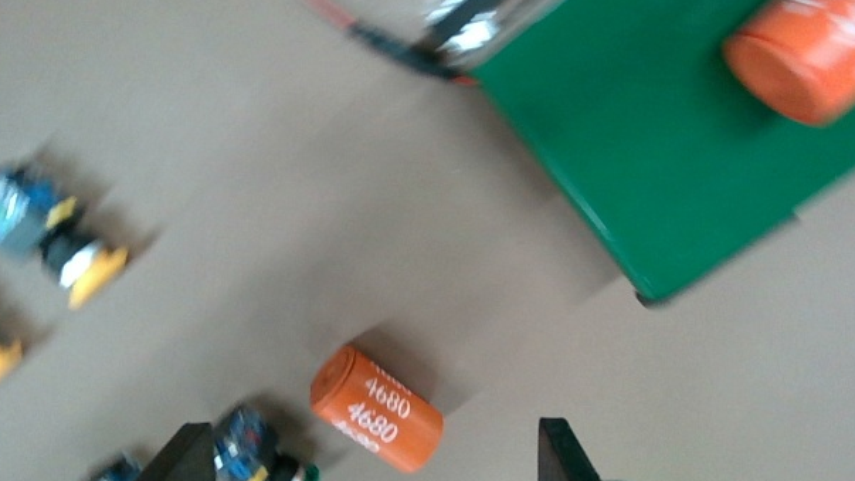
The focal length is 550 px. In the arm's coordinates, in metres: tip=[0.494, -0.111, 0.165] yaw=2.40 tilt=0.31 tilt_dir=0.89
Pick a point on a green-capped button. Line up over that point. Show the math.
Green-capped button: pixel (268, 471)
Where the gripper would land: (389, 216)
Offset right in the image ≈ -0.085 m
Offset up in the image ≈ -0.166 m
Image right, in the arm's axes = (cos(yaw), sin(yaw)) = (cos(2.40), sin(2.40)) = (-0.737, 0.675)
Image up, in the arm's axes = (-sin(yaw), cos(yaw)) = (-0.675, -0.737)
Move = offset right × image right + offset up × image up = -0.085 × (-0.737, 0.675) + (-0.166) × (-0.675, -0.737) = (0.175, 0.065) m
New position = tip + move = (0.494, -0.111) + (0.175, 0.065) = (0.669, -0.046) m
Distance to move = √(0.175² + 0.065²) = 0.187 m
Lined up before moving (within 0.02 m)? 0.187 ≥ 0.02, so no
